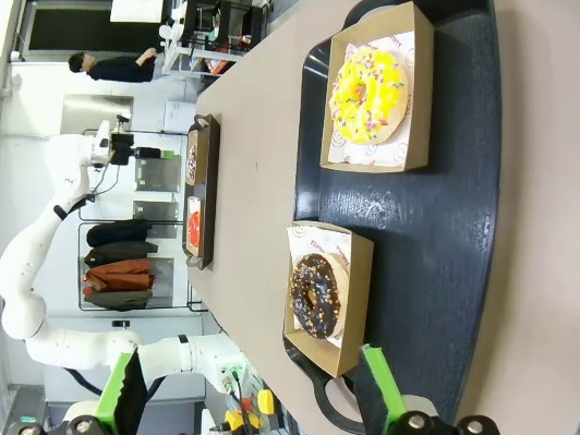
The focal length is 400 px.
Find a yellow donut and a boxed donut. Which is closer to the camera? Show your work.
Yellow donut: pixel (369, 93), depth: about 31.2 cm
Boxed donut: pixel (330, 256), depth: about 39.2 cm
Depths: 31.2 < 39.2
Closer to the camera: yellow donut
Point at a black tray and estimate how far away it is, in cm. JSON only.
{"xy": [427, 217], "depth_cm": 29.8}
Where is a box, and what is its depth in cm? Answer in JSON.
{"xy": [400, 19], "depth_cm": 28.8}
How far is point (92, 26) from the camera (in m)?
3.953
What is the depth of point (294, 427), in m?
0.821
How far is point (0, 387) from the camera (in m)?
3.584
